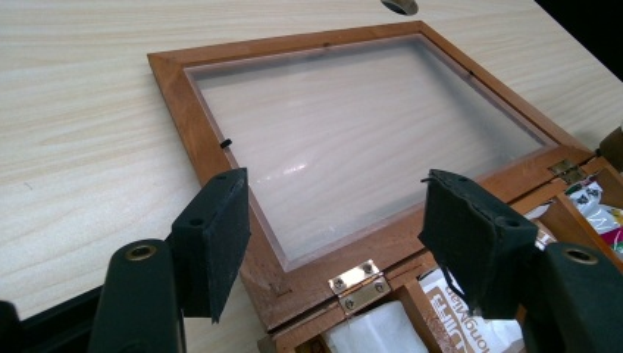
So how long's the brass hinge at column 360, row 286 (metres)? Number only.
0.02
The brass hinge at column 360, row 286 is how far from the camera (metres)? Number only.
0.14
